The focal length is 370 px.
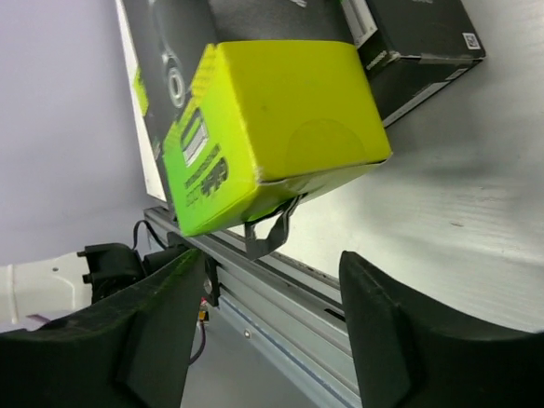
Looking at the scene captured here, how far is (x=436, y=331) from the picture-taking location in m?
0.064

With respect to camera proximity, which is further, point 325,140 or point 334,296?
point 334,296

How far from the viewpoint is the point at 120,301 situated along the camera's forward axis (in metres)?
0.090

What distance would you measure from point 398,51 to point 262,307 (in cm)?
30.3

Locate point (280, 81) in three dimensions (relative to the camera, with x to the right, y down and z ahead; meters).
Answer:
(0.003, -0.037, 0.111)

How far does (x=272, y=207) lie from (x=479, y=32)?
0.352 ft

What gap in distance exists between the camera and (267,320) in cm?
36.7

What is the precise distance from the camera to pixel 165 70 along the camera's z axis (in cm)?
15.2

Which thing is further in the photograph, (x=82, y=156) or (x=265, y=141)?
(x=82, y=156)

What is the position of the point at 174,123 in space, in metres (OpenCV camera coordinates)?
(-0.041, -0.034, 0.156)

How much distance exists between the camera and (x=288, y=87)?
0.367ft

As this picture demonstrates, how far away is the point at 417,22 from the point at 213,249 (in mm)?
379

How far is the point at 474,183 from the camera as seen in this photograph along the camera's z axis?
15.7cm

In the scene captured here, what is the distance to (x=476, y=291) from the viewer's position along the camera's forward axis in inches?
6.53

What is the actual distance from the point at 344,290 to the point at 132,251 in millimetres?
457

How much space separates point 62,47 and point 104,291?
49.8 cm

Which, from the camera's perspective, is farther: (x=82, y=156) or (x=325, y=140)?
(x=82, y=156)

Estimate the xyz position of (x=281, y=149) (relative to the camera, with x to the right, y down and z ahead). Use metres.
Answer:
(0.003, -0.016, 0.106)

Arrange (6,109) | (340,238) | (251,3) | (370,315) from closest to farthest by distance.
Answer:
(370,315)
(251,3)
(340,238)
(6,109)

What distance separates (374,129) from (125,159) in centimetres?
74.0

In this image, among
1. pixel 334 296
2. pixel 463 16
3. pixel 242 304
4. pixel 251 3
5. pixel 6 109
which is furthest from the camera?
pixel 6 109

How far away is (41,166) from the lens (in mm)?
695

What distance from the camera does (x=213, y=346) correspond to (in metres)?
0.544
